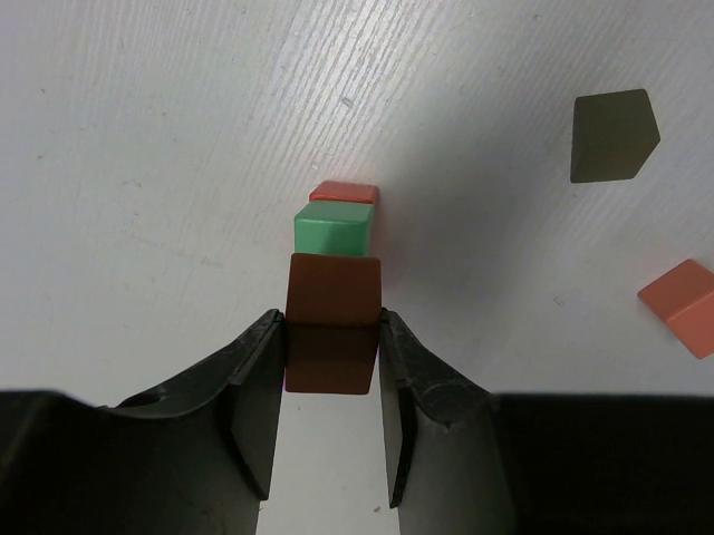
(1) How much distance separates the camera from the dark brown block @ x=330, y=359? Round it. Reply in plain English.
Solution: Estimated at 14 centimeters.
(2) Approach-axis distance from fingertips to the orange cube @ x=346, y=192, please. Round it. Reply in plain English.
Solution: 8 centimeters or so.
